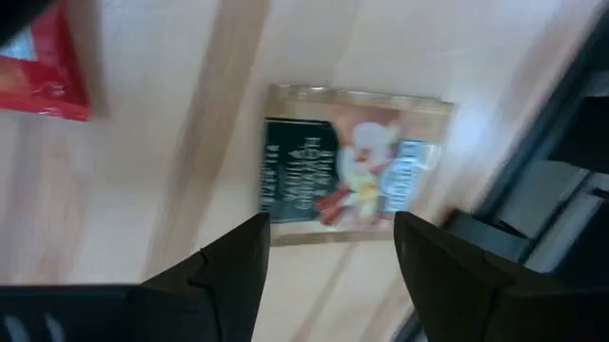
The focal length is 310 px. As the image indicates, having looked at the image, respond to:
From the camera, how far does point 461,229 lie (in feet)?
0.502

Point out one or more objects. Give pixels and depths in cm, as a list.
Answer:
- pale beige tea sachet (347, 168): 12.8 cm

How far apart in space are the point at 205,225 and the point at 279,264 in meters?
0.039

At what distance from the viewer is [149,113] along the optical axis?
10.0 centimetres

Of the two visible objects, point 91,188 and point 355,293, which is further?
point 355,293

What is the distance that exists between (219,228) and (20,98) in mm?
73

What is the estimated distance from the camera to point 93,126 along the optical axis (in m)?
0.097

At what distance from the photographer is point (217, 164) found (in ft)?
0.370

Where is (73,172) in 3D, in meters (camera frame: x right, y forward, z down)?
(-0.077, 0.101, -0.001)

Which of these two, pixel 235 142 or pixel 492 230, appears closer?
pixel 235 142

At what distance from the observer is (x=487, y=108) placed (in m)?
0.134

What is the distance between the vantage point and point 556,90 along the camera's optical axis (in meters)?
0.140

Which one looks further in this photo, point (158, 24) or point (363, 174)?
point (363, 174)

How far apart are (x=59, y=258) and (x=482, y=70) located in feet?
0.588

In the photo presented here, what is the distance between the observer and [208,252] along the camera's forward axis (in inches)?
2.97

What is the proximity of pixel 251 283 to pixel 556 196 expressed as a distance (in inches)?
7.06

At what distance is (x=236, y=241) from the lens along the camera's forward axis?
0.081 m

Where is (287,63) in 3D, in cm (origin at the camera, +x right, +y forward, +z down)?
(-0.6, 10.5, -3.8)
